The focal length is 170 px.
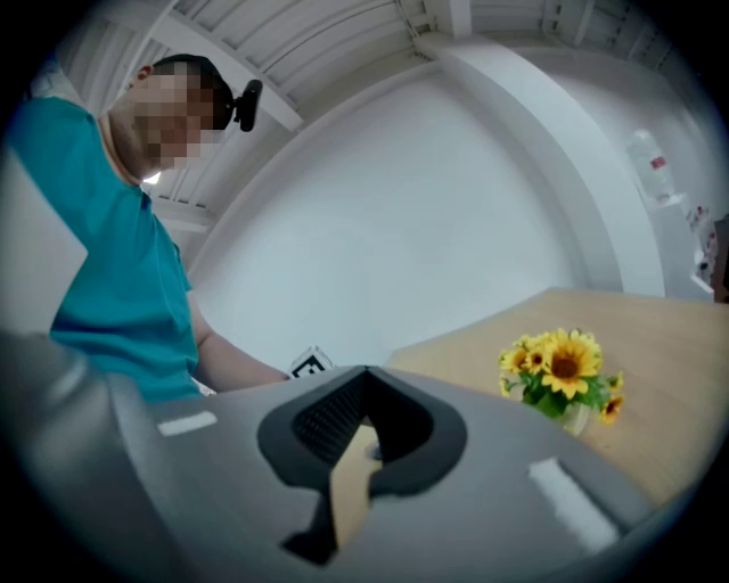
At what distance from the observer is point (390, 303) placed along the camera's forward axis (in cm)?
100.3

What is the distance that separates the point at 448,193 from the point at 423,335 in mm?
824

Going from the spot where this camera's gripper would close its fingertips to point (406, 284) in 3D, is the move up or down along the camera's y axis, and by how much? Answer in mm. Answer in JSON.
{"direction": "up", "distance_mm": 82}

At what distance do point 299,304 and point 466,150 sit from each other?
5.037 ft

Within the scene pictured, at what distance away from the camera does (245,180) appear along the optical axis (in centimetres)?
135.4

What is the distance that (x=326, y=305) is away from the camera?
1.169m

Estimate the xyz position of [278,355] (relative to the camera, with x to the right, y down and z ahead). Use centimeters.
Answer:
(-78.5, 59.8, 139.2)

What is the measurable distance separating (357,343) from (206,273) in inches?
94.51

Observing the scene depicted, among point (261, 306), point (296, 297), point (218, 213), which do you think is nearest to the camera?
point (296, 297)

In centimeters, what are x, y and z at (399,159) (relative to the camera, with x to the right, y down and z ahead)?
(20.9, -81.8, 93.1)

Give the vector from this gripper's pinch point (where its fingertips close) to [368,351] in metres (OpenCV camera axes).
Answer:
(0.022, 0.347, 0.966)

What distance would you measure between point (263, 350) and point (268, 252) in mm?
927

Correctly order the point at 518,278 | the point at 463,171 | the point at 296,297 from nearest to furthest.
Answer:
1. the point at 518,278
2. the point at 463,171
3. the point at 296,297

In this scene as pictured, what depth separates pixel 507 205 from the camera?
0.728m

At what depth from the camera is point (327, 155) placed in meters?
1.113

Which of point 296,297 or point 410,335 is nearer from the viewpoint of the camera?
point 410,335

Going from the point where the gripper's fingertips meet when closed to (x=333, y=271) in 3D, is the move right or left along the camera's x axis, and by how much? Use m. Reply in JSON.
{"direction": "left", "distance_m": 0.213}

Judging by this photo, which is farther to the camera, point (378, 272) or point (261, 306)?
point (261, 306)

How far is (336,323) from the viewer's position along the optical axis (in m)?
1.148

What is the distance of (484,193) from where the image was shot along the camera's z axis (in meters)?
0.769

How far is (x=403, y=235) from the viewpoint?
3.129ft

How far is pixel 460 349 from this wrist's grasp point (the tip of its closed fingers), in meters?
0.697

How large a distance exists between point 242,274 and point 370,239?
1402 millimetres

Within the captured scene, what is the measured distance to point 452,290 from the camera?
871mm

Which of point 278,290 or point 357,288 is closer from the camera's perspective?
point 357,288

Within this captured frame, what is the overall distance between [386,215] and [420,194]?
0.238m

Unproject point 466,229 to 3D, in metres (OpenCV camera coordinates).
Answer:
(0.540, -0.322, 0.826)
